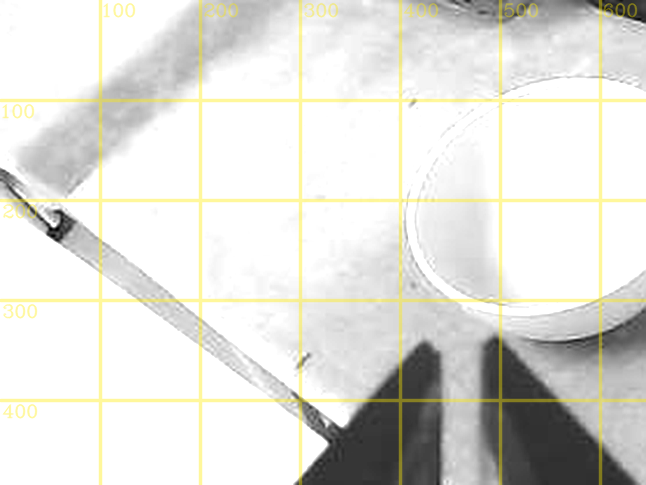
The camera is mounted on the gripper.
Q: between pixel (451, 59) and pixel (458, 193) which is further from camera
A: Of pixel (451, 59) and pixel (458, 193), the camera is farther from pixel (451, 59).
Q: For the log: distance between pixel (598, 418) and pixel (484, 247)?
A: Measured in 3D, the distance from pixel (598, 418) to pixel (484, 247) is 91 mm.
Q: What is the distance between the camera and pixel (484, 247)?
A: The camera depth at pixel (484, 247) is 459 mm.
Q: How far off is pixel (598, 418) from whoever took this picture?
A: From the viewpoint of this photo, pixel (598, 418) is 409 mm away.
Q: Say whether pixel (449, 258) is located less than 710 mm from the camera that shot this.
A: yes
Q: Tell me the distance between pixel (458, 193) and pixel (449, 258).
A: The direct distance between pixel (458, 193) and pixel (449, 258) works out to 37 mm.
